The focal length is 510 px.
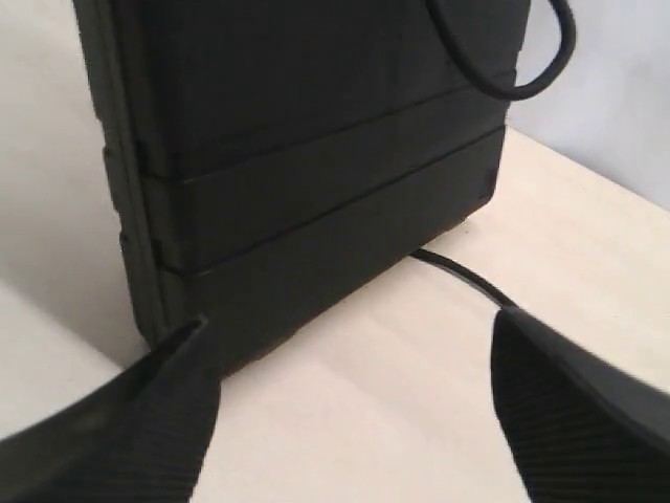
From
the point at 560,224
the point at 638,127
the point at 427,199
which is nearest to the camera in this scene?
the point at 427,199

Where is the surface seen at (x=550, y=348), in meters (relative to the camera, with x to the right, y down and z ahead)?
(0.039, 0.021, 0.094)

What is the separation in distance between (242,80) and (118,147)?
0.163ft

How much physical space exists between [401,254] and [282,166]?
0.13m

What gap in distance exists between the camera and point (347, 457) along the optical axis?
9.93 inches

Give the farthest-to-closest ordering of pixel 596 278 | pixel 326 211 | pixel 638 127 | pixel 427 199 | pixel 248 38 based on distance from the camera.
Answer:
pixel 638 127 → pixel 596 278 → pixel 427 199 → pixel 326 211 → pixel 248 38

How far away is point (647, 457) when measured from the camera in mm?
63

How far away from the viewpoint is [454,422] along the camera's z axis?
0.936 ft

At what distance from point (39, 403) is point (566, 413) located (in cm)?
22.1

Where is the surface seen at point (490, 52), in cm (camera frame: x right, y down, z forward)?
(9.2, -10.4, 30.5)

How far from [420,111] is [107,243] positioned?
19.2 cm

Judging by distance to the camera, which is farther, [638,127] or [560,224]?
[638,127]

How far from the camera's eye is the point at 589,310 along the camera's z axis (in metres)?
0.39

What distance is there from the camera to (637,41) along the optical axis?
491 millimetres

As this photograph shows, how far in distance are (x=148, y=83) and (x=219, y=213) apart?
0.179 ft

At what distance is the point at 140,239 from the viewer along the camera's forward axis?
202 mm

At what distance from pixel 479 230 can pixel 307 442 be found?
24.5 cm

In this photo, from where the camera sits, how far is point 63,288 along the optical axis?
26.9 centimetres

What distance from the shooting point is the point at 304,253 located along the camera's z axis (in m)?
0.24

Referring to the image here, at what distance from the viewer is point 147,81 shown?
15.9cm

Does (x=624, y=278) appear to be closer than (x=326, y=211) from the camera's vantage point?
No

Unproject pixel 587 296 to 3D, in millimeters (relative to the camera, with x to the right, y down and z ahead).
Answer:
(197, 51, 406)
